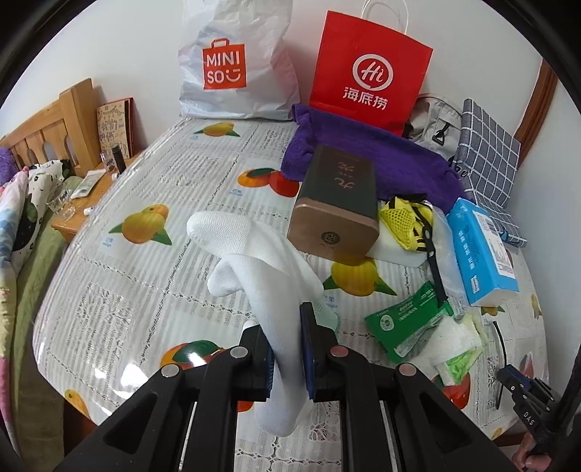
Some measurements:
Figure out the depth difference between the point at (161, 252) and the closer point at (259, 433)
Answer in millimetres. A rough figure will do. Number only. 76
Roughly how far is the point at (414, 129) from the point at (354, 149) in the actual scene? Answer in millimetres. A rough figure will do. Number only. 206
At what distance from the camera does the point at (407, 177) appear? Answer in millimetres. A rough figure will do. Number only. 357
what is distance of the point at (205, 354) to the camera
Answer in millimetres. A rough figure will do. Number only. 160
